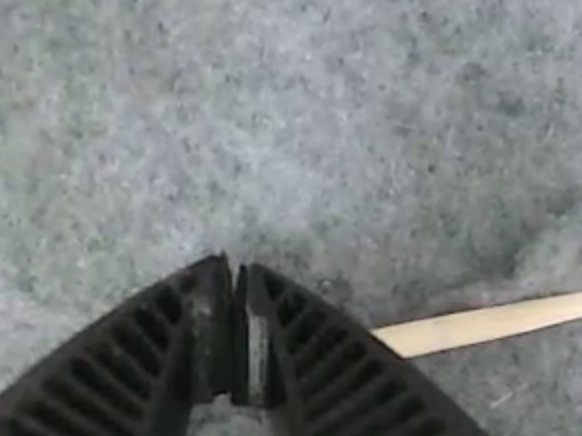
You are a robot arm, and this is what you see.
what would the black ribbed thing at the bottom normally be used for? gripping and picking things up
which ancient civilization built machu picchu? the inca built machu picchu.
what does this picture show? it shows a black two-fingered gripper over a speckled grey surface, with a light wooden-looking strip off to the right.
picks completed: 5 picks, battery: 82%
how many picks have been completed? 5 picks have been completed.
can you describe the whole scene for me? a black ribbed gripper with its two fingers close together points up from the bottom of the view. behind it is a mottled grey surface that looks soft and a bit fuzzy. a pale, flat wooden-looking strip comes in from the right and runs up to the gripper's right finger.
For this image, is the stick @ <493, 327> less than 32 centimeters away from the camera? Yes
